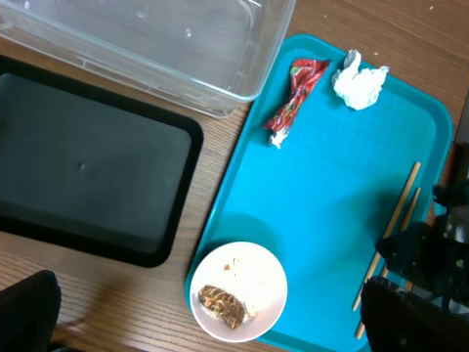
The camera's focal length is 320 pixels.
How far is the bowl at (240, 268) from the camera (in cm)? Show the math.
Actual span ≈ 12.2 cm
Edge pixels: (190, 291), (286, 291)
Span in the image = 286 - 190 = 96 px
Distance from the camera = focal length × actual span / span in the image = 320 × 12.2 / 96 = 40.7 cm
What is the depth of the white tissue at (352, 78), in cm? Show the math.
Actual span ≈ 6.6 cm
Edge pixels: (337, 70), (378, 92)
Span in the image = √((378 - 337)² + (92 - 70)²) = 47 px
Distance from the camera = focal length × actual span / span in the image = 320 × 6.6 / 47 = 44.9 cm
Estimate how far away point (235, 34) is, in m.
0.430
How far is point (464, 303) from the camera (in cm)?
32.3
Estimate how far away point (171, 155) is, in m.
0.413
